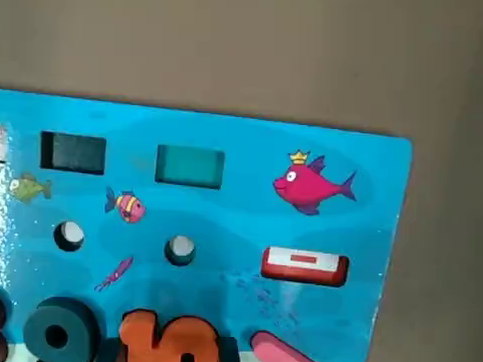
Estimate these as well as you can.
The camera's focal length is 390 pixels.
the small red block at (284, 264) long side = 0.03m
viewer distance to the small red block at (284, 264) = 0.15m
